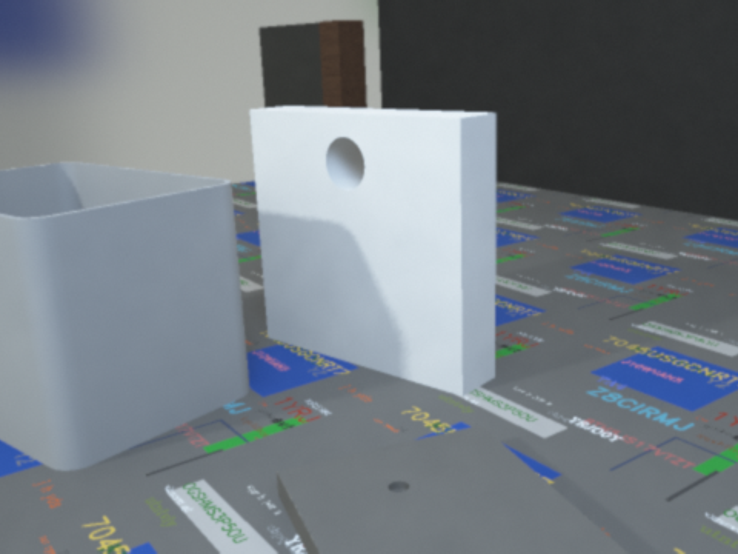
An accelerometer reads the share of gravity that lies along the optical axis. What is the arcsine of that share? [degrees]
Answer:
Around 16 degrees
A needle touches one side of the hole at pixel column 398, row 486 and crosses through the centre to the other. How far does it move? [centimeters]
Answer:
Around 1.1 cm
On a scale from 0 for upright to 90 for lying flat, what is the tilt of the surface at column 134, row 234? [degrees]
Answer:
Around 0 degrees
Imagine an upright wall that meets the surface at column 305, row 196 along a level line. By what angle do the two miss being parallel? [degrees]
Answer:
Around 0 degrees
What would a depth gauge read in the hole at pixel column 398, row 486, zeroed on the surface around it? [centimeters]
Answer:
Around 0.4 cm
